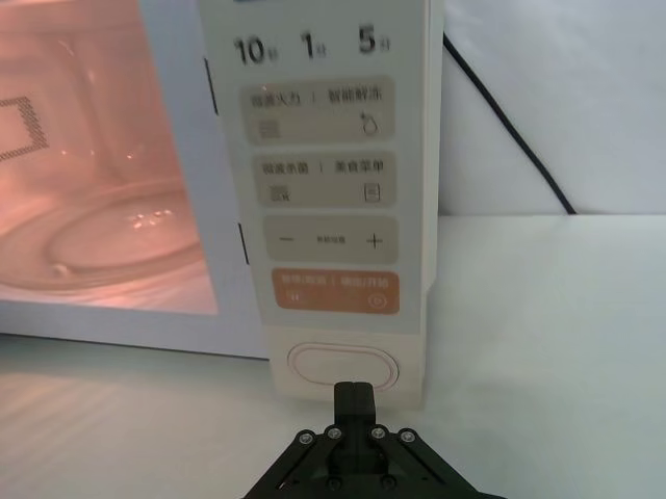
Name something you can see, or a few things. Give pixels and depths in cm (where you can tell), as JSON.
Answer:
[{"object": "orange key", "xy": [336, 290], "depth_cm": 18.8}, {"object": "cream oval button", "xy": [342, 366], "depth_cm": 21.0}, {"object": "black cable", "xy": [513, 134]}]

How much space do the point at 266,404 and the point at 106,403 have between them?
105 mm

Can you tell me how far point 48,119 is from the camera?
457mm

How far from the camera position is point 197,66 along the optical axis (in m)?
0.15

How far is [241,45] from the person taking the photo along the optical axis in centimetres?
14.7

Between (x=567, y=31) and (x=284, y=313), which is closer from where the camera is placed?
(x=284, y=313)

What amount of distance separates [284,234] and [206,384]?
0.467 feet

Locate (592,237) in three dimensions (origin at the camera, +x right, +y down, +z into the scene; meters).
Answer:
(0.252, -0.018, 0.400)

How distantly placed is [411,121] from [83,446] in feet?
0.81

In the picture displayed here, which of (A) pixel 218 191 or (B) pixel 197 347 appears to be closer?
(A) pixel 218 191

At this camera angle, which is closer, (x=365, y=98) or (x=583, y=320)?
(x=365, y=98)

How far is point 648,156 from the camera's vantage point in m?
0.40

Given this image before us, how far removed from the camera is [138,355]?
0.976ft

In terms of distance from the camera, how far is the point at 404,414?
234mm

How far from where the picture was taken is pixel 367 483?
4.62 inches

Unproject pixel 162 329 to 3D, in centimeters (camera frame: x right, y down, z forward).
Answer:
(-11.5, 4.8, 27.0)

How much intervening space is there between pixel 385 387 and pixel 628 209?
0.38 meters

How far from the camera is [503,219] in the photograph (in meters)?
0.46
